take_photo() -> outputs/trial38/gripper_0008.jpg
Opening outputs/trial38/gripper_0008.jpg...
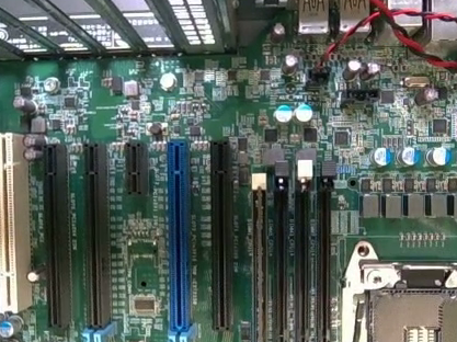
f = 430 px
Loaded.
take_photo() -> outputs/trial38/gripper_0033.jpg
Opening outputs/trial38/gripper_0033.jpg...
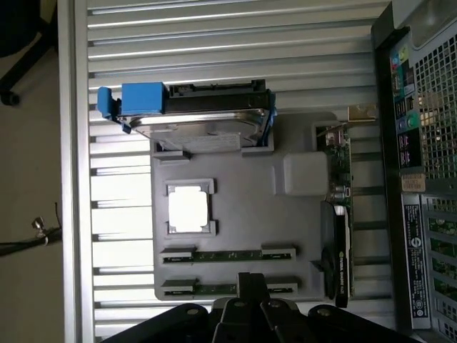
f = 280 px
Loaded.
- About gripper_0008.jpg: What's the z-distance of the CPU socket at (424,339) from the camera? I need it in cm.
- Maybe 20 cm.
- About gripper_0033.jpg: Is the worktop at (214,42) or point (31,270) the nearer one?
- The worktop at (214,42) is nearer the lens.
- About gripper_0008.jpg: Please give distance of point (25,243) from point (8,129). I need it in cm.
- Somewhere around 6 cm.
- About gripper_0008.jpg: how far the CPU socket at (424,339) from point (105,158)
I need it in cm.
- I get 18 cm.
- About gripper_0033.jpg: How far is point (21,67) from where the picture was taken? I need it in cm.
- 125 cm.
